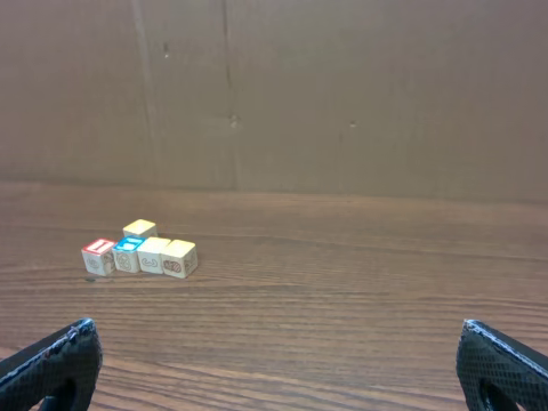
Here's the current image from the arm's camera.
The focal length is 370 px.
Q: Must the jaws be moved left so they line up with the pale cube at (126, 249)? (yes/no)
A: yes
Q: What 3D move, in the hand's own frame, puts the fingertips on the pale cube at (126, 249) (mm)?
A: left: 176 / down: 154 / forward: 294
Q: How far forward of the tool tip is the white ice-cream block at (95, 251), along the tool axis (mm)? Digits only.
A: 291
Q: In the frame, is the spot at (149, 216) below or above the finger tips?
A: above
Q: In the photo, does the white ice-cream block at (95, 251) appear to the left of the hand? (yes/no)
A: yes
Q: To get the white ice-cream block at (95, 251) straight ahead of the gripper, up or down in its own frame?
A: down
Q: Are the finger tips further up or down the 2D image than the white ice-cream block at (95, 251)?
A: down
